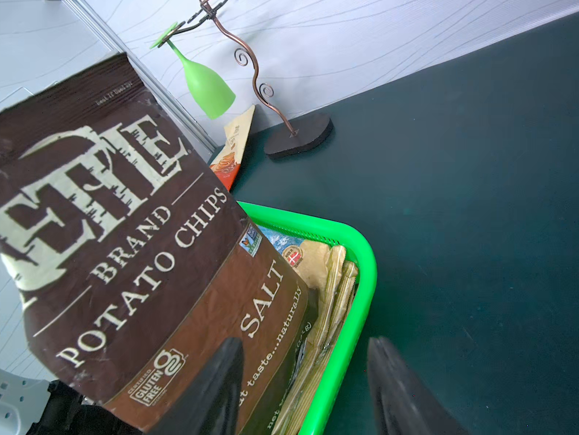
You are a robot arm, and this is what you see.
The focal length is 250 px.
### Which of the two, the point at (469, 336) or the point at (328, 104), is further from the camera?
the point at (328, 104)

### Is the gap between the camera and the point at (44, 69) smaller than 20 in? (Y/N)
N

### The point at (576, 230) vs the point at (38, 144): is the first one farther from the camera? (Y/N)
Y

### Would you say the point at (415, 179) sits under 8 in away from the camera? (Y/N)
N

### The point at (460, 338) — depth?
approximately 10.1 in

